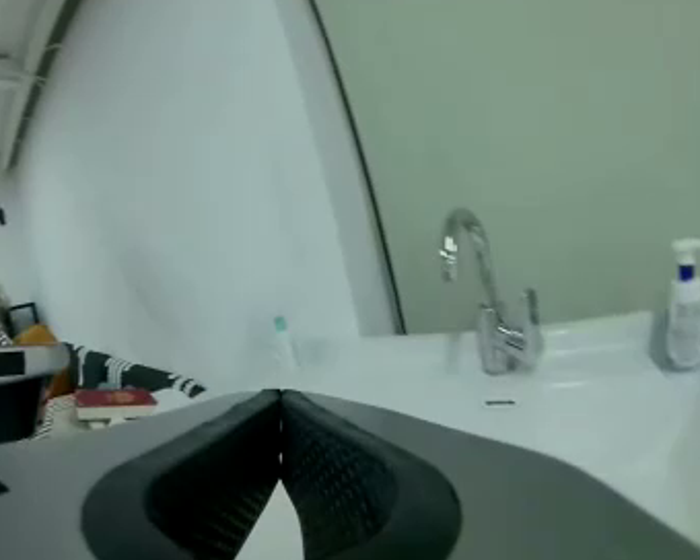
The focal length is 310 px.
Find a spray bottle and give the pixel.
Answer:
(690, 307)

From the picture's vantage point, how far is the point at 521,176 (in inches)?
23.31

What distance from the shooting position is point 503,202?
623 mm

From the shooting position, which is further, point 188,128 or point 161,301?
point 161,301

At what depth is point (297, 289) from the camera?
2.252 feet

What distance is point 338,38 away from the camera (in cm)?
65.1

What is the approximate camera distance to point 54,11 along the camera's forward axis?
81.6 cm

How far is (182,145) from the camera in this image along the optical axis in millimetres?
747

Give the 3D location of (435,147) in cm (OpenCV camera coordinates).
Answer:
(19.5, -28.4, 64.6)

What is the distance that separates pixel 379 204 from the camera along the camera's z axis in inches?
29.09

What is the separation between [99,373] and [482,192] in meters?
1.831

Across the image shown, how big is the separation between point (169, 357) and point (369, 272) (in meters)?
0.831

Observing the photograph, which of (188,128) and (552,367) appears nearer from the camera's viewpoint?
(552,367)

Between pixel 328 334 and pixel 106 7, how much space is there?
64.95 inches

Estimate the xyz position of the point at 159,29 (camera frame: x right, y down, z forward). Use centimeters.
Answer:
(-58.7, -80.0, 68.4)

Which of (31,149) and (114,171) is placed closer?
(114,171)

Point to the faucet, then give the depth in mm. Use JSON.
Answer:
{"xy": [495, 344], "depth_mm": 453}

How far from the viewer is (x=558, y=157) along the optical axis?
1.807 feet

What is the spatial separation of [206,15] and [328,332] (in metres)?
0.888
